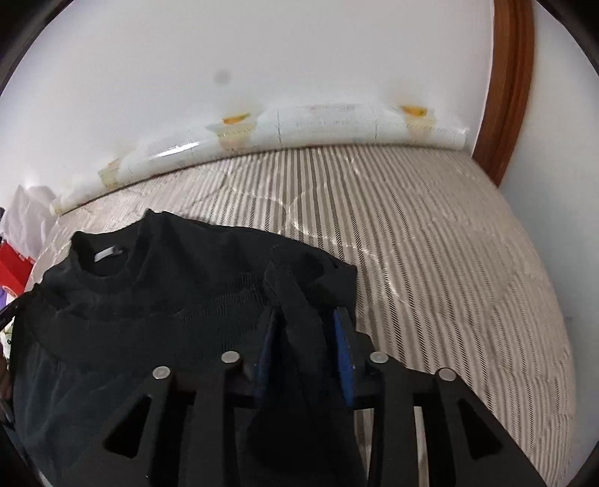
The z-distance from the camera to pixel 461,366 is 11.8 cm.
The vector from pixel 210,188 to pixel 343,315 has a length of 22.4 cm.
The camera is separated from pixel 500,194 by 20.7 cm.
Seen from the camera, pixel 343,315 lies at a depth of 10.6 cm.
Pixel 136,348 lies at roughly 12.6 cm from the camera.
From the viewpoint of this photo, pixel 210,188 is 25.4 cm away.
